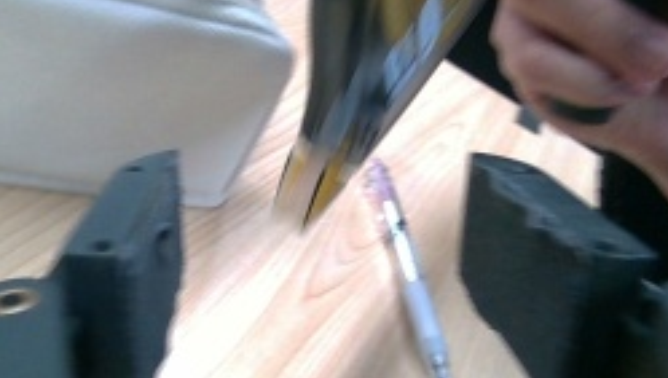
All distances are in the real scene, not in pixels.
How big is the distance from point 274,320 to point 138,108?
0.101m

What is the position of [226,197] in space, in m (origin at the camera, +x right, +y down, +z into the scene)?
(-0.051, 0.004, 0.269)

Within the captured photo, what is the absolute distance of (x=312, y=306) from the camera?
252 millimetres

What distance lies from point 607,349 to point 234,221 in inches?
8.24

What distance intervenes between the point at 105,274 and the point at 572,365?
0.196 ft

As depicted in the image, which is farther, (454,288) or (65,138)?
(454,288)

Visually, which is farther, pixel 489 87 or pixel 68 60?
pixel 489 87

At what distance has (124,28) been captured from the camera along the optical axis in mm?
183

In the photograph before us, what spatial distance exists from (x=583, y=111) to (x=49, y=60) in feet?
0.631

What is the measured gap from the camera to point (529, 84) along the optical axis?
22.1 cm

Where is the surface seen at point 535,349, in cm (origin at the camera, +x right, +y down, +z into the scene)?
(2.7, 2.2, 8.4)

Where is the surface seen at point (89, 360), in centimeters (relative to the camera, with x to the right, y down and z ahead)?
(-3.2, 2.3, 7.4)

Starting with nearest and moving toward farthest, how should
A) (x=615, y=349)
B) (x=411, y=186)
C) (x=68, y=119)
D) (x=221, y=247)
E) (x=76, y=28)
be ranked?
1. (x=615, y=349)
2. (x=76, y=28)
3. (x=68, y=119)
4. (x=221, y=247)
5. (x=411, y=186)

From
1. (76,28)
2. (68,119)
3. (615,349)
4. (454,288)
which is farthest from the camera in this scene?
(454,288)

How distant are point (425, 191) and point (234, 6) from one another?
20.1cm

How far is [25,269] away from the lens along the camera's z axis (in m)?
0.202

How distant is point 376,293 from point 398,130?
158 millimetres

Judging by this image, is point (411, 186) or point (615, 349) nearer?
point (615, 349)

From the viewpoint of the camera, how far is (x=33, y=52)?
18.2cm

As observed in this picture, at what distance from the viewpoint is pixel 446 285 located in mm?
305

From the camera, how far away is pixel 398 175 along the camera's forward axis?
36.3cm

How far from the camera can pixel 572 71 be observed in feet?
0.694

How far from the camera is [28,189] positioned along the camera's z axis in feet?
0.752
